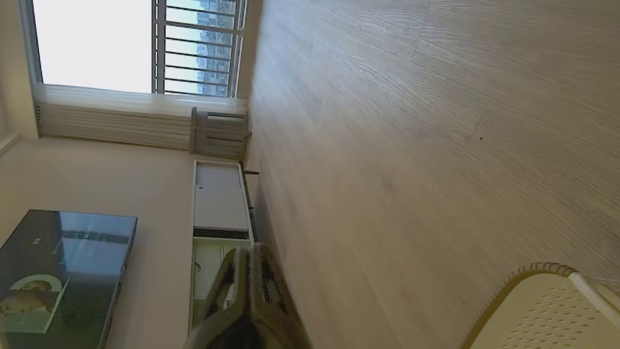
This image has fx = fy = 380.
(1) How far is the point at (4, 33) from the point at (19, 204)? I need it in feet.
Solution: 6.4
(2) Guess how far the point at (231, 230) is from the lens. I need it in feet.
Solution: 6.8
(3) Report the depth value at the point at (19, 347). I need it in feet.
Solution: 4.9
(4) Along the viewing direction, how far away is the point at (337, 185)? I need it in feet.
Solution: 4.7
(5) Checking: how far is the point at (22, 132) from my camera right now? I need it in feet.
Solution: 12.2
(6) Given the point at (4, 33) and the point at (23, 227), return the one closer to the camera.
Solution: point at (23, 227)
